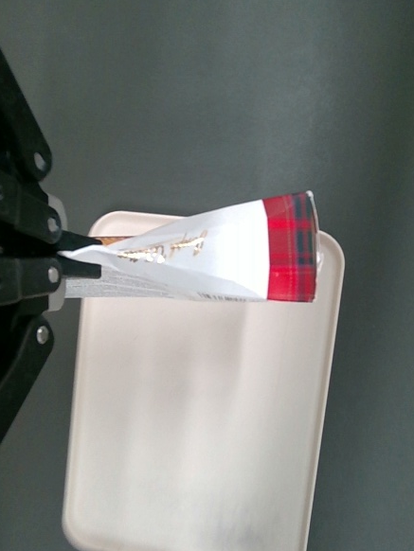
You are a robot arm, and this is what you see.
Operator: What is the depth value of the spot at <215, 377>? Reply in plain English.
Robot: The distance between the lens and the spot at <215, 377> is 38.6 centimeters.
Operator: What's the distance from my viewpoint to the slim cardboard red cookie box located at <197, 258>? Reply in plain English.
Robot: The distance between the lens and the slim cardboard red cookie box located at <197, 258> is 13.9 centimeters.
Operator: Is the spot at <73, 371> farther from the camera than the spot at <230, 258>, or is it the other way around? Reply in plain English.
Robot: Seen from the camera, of the spot at <73, 371> and the spot at <230, 258> the further one is the spot at <73, 371>.
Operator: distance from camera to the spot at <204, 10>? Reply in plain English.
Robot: Along the camera's viewing axis, the spot at <204, 10> is 38.5 centimeters out.
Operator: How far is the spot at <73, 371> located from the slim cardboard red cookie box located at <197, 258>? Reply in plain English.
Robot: The vector from the spot at <73, 371> to the slim cardboard red cookie box located at <197, 258> has a length of 32.5 centimeters.
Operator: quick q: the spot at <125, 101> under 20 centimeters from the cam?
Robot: No
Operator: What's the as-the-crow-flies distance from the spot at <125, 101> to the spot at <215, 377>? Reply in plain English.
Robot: A string stretched from the spot at <125, 101> to the spot at <215, 377> would measure 31.0 centimeters.
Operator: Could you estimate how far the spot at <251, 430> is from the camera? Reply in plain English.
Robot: Along the camera's viewing axis, the spot at <251, 430> is 38.2 centimeters out.
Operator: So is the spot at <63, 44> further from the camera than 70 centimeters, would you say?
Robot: No
